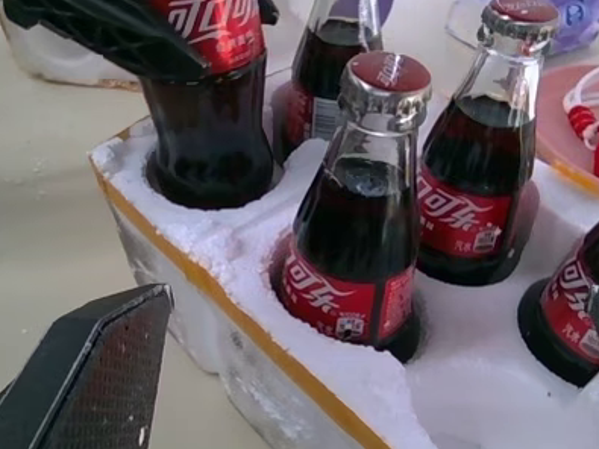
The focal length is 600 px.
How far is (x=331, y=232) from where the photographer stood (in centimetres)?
21.5

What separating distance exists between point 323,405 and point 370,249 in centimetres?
5.8

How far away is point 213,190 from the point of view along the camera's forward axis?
27.1 cm

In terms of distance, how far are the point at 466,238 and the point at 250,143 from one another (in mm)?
104

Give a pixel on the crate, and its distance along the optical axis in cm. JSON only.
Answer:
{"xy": [419, 433], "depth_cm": 20.0}

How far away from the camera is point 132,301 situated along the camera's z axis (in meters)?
0.087

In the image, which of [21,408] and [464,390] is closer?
[21,408]

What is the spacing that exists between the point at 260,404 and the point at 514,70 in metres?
0.175

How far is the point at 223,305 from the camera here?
0.239 meters

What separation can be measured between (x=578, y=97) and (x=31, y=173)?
46.2 cm

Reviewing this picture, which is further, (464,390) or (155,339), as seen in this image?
(464,390)

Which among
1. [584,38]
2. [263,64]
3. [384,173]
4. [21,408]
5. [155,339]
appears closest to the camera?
[21,408]

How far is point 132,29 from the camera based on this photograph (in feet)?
0.706

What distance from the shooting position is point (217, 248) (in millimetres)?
249

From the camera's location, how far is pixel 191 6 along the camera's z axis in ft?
0.724

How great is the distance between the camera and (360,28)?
0.987 ft

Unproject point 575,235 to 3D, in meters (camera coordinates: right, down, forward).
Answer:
(0.123, 0.005, 0.268)

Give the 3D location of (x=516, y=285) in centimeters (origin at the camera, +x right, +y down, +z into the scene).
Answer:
(10.2, 2.9, 28.1)
